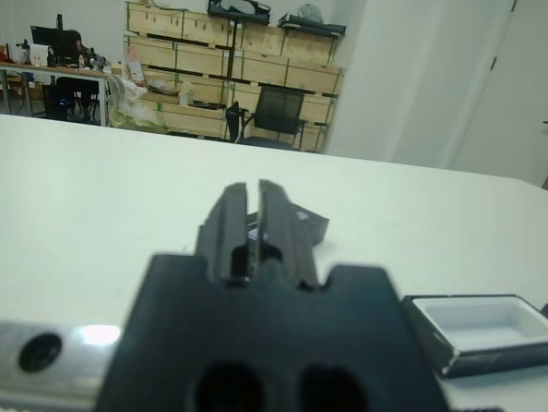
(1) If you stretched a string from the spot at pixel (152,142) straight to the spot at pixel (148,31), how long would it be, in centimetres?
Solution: Straight line: 250 centimeters.
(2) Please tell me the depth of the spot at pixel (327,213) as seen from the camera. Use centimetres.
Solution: About 36 centimeters from the camera.
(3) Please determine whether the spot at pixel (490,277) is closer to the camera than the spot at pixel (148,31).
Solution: yes
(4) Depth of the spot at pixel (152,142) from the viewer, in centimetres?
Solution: Looks like 55 centimeters.
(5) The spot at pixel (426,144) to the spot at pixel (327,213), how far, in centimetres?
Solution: Estimated: 224 centimeters.
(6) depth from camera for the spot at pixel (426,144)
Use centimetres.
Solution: Roughly 224 centimeters from the viewpoint.
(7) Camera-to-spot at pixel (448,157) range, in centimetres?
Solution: The depth is 225 centimeters.
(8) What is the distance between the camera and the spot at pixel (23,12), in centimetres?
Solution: Depth: 252 centimeters.
